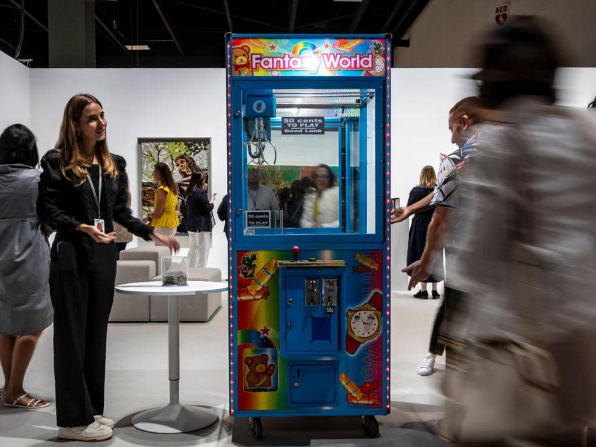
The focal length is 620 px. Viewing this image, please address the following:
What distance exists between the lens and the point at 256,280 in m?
3.17

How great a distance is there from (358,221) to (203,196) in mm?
5092

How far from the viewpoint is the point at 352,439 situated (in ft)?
10.5

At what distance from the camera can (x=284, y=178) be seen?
3242 millimetres

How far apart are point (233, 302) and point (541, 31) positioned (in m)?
2.10

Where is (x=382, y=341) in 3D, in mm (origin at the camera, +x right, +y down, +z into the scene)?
(437, 607, 3200)

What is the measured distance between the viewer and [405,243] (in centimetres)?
852

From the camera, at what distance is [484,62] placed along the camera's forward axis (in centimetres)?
152

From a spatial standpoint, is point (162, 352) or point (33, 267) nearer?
point (33, 267)

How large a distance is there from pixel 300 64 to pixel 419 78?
250 inches

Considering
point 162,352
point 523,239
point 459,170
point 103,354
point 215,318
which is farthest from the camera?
point 215,318

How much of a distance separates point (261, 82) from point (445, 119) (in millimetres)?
6450

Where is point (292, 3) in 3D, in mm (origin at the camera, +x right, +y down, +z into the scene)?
(-97, -4282, 12105)

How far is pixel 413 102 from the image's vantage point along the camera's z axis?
9.06 meters

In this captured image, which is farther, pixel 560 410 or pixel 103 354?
pixel 103 354

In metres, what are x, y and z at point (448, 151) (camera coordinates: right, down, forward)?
(2.21, -1.06, 9.10)

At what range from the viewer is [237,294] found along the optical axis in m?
3.17

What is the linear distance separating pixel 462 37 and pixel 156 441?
28.8 feet

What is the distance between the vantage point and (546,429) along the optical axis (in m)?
1.42

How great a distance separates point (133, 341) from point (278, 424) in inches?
93.9

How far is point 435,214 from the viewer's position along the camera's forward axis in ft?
9.52

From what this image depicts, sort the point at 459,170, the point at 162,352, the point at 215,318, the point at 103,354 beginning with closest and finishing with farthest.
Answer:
the point at 459,170 < the point at 103,354 < the point at 162,352 < the point at 215,318

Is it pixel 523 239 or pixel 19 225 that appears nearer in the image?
pixel 523 239
